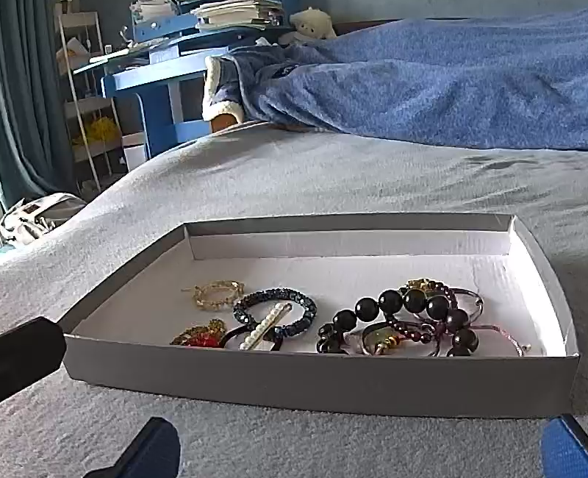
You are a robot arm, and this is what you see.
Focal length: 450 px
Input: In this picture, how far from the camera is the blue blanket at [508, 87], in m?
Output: about 0.890 meters
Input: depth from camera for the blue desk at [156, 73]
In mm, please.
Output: about 1613 millimeters
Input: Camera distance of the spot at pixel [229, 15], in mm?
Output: about 1322 millimeters
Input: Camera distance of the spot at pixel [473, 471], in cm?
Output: about 15.6 centimeters
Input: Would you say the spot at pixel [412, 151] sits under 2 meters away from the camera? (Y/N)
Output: Y
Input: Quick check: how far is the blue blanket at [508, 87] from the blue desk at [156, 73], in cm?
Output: about 126.8 centimeters
